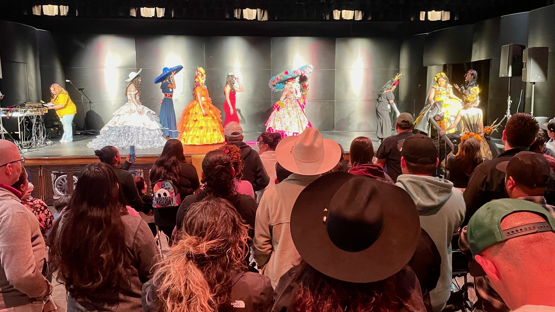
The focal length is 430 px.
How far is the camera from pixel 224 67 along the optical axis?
11562 mm

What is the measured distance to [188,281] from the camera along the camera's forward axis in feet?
4.52

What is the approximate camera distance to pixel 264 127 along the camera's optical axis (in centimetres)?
1194

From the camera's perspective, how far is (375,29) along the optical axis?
38.6 ft

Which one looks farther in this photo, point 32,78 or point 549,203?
point 32,78

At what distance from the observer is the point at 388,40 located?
12062 millimetres

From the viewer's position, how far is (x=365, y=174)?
2311 mm

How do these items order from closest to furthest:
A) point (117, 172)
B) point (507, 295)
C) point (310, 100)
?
point (507, 295)
point (117, 172)
point (310, 100)

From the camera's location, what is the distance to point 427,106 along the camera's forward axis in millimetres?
8773

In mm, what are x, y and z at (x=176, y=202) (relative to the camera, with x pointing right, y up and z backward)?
(-759, -346, -3188)

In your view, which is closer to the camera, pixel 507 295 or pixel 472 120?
pixel 507 295

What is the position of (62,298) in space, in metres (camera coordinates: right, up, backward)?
(-1.72, -1.14, -3.41)

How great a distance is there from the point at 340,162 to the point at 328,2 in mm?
7420

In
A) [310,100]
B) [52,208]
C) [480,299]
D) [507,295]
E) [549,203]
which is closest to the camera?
[507,295]

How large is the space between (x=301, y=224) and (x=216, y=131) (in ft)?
23.4

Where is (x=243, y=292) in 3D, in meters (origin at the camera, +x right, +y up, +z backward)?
(-0.12, -0.47, -1.47)

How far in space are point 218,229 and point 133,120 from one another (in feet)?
24.5

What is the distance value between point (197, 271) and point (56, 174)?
18.5 feet

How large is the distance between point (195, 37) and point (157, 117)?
11.3 ft

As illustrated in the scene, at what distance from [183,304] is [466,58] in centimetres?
1001

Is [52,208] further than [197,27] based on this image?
No

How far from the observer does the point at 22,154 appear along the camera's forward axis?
24.2 ft

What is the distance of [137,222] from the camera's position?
1801mm
